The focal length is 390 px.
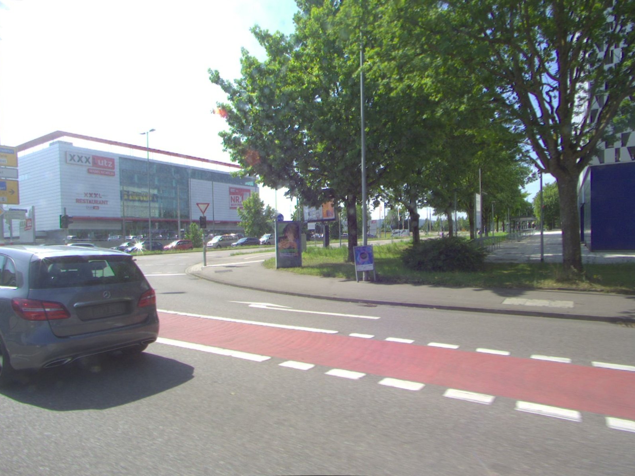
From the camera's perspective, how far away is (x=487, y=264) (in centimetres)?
1808

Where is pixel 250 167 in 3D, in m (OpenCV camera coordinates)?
(-3.65, -3.67, 21.27)

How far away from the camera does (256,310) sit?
31.8 feet

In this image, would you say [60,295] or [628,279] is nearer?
[60,295]

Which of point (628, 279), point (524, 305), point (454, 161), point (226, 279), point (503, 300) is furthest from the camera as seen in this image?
point (454, 161)

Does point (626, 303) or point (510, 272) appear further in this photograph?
point (510, 272)

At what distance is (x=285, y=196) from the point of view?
2288 cm

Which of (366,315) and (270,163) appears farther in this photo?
(270,163)

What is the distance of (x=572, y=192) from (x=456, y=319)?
241 inches

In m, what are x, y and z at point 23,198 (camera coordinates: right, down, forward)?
(-15.12, -1.94, 20.13)

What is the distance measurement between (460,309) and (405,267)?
28.8 feet

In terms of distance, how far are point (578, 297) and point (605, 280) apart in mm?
1891

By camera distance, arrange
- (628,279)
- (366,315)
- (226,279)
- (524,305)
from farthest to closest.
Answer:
(226,279) → (628,279) → (524,305) → (366,315)

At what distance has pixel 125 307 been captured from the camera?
4726 mm

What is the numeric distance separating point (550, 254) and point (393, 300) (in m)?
16.9

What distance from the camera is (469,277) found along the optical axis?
45.4 feet

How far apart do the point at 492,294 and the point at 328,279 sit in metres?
6.17

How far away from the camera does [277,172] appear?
22.4 meters

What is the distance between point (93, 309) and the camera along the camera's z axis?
4.32 metres

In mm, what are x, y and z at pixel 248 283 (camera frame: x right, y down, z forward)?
(-2619, 1681, 14793)

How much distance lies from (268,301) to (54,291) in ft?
23.4

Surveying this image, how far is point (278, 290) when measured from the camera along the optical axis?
13.0m

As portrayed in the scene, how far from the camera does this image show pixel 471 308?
9220mm
